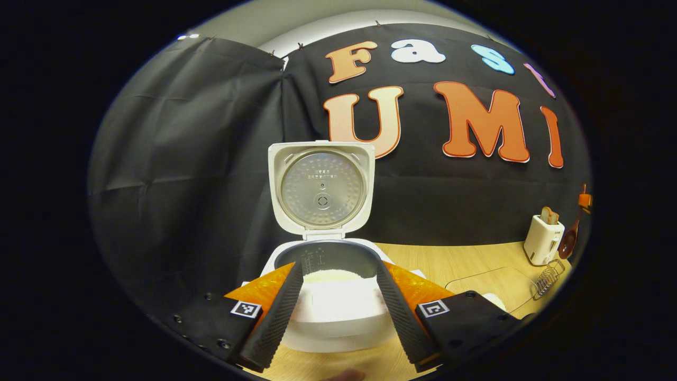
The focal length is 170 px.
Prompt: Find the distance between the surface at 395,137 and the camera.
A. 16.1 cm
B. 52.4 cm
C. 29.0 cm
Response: B

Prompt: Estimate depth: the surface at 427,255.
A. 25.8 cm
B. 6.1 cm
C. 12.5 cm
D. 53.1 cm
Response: D

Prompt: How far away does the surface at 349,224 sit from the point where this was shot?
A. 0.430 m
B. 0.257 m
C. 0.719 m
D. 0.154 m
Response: A

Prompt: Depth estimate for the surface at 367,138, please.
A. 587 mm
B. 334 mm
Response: A

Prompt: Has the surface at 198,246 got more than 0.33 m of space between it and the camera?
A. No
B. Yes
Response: B

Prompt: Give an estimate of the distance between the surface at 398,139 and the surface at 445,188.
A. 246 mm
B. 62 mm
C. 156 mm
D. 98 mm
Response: A

